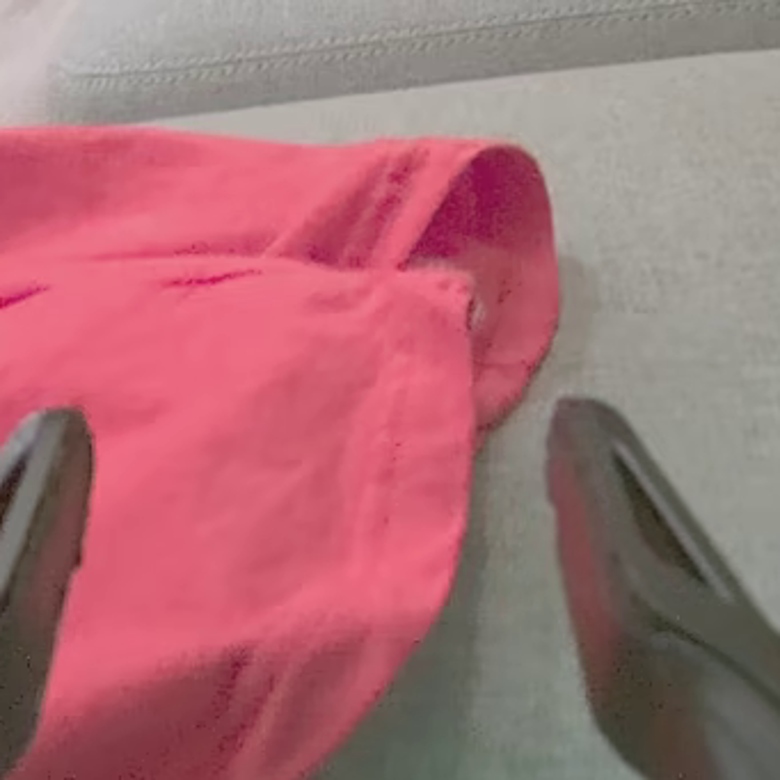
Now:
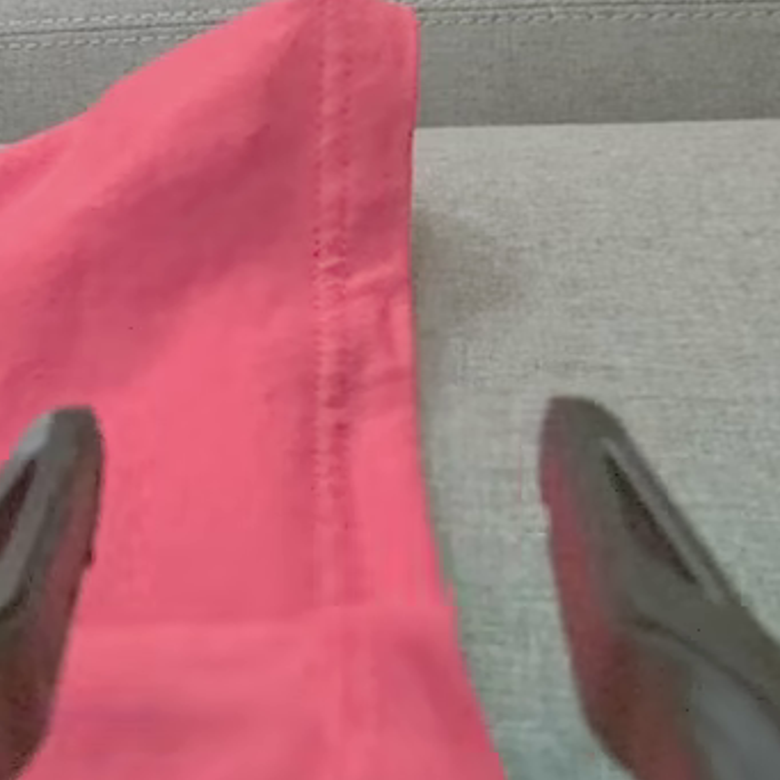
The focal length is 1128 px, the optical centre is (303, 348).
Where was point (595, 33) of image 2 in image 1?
[724, 20]
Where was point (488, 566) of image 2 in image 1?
[762, 196]
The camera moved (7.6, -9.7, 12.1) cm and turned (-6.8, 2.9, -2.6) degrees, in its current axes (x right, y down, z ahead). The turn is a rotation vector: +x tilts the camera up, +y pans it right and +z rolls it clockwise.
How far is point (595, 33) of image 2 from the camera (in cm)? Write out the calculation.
In image 1: (724, 20)
Lens distortion: small
Without the rotation = (724, 20) rotated by (6.8, -2.9, 2.6) degrees = (694, -105)
Shift in y = -105 - 33 = -138 px
Pixels from centre = -105 - 348 = -453 px
Depth = (focal length · move down - pixels from centre · move ahead) / shift = (1128 · (-9.7) - (-453) · 12.1) / (-138) = (-10941.6 - (-5481.3)) / (-138) = -5460.3 / (-138) = 39.6 cm
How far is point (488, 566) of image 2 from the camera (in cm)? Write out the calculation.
In image 1: (762, 196)
Lens distortion: small
Without the rotation = (762, 196) rotated by (6.8, -2.9, 2.6) degrees = (715, 81)
Shift in y = 81 - 566 = -485 px
Pixels from centre = 81 - 348 = -267 px
Depth = (focal length · move down - pixels from centre · move ahead) / shift = (1128 · (-9.7) - (-267) · 12.1) / (-485) = (-10941.6 - (-3230.7)) / (-485) = -7710.9 / (-485) = 15.9 cm
